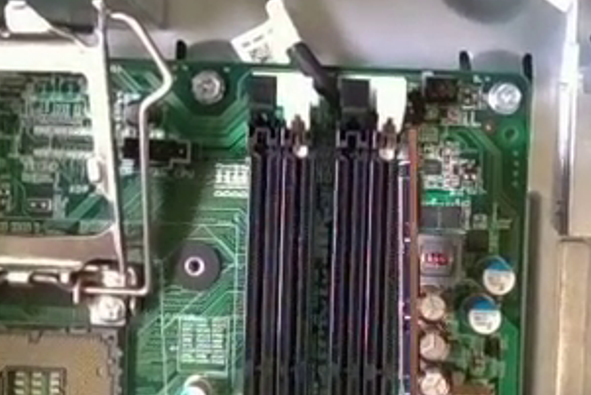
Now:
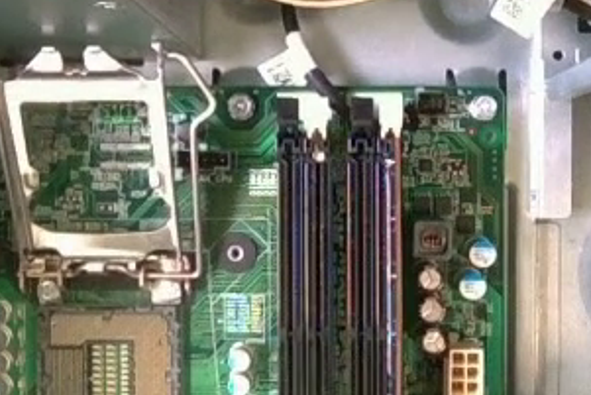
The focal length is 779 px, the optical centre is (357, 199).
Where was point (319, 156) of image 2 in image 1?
[300, 150]
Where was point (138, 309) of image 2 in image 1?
[72, 330]
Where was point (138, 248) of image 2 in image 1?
[74, 256]
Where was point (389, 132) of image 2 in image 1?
[388, 124]
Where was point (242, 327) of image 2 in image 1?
[200, 356]
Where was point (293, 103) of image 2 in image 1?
[270, 83]
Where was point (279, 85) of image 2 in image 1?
[256, 62]
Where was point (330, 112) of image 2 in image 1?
[316, 97]
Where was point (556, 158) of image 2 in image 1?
[590, 163]
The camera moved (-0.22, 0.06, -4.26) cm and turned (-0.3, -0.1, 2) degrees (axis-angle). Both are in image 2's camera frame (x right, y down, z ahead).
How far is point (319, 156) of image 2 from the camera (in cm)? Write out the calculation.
Match in image 1: (300, 150)
Lens distortion: small
Corrected for the turn = (300, 150) rotated by (0.3, 0.1, -2) degrees = (300, 148)
Shift in x = 300 - 319 = -19 px
Pixels from centre = 300 - 357 = -57 px
Depth = (focal length × move right - pixels from centre × move ahead) / shift = (779 × (-0.22) - (-57) × (-4.26)) / (-19) = (-171.38 - 242.82) / (-19) = -414.2 / (-19) = 21.8 cm
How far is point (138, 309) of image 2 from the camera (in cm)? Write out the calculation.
Match in image 1: (72, 330)
Lens distortion: small
Corrected for the turn = (72, 330) rotated by (0.3, 0.1, -2) degrees = (78, 336)
Shift in x = 78 - 138 = -60 px
Pixels from centre = 78 - 357 = -279 px
Depth = (focal length × move right - pixels from centre × move ahead) / shift = (779 × (-0.22) - (-279) × (-4.26)) / (-60) = (-171.38 - 1188.54) / (-60) = -1359.92 / (-60) = 22.7 cm
